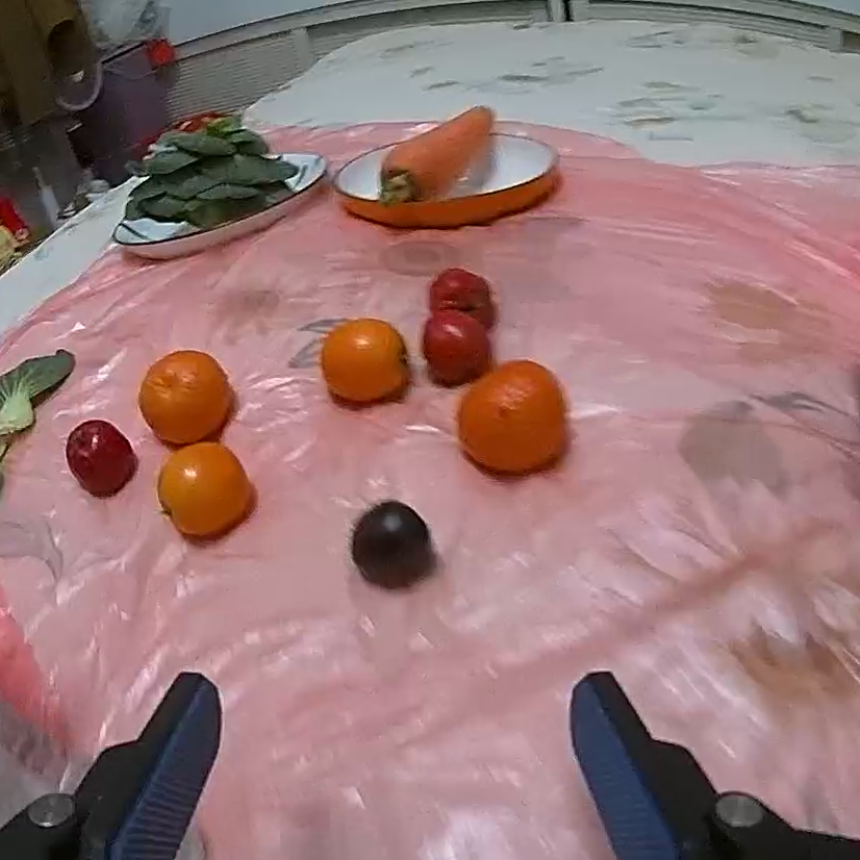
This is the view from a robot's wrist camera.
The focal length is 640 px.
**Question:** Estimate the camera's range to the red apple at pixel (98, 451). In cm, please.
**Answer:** 27.2 cm

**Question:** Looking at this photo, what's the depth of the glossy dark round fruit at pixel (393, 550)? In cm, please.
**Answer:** 20.9 cm

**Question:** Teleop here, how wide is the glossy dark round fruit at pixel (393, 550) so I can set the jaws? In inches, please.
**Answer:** 1.1 in

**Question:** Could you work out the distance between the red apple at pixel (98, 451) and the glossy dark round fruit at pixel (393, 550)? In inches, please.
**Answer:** 6.1 in

